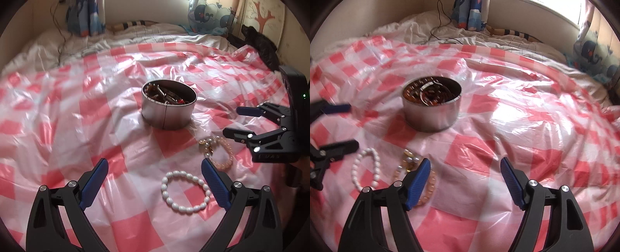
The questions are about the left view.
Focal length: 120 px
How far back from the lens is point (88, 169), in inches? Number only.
6.0

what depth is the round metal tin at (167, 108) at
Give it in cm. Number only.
17.2

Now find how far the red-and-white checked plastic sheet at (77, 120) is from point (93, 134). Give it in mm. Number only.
42

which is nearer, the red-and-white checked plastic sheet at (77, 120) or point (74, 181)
point (74, 181)

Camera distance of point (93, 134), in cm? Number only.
17.2

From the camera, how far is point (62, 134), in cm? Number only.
15.4

